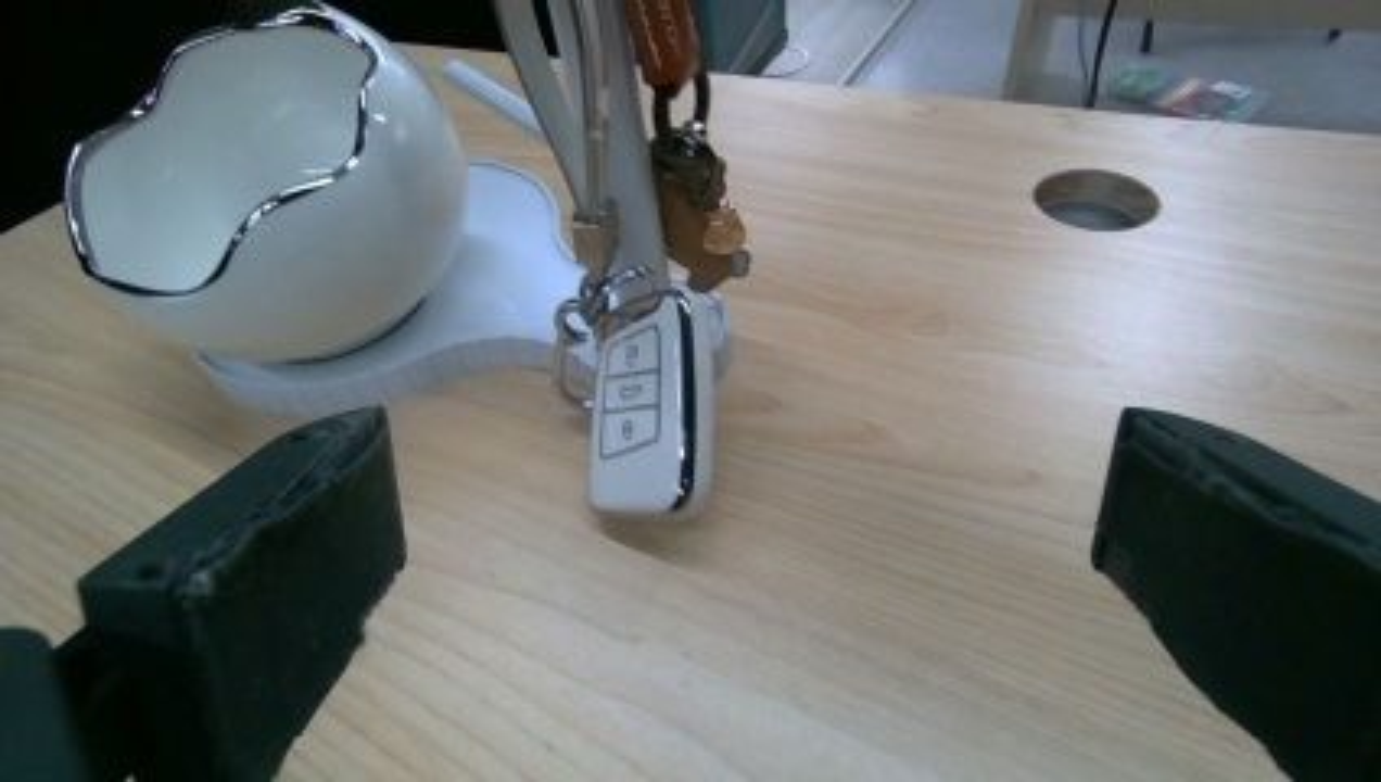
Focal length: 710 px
**What's the minimum gripper opening that fits around the fob at (653, 373)? Use cm. No need to be exact.**
Around 4 centimetres across.

**Guess how far the fob at (653, 373) is from the lens. Use cm. No need to be exact.**
Its depth is about 22 centimetres.

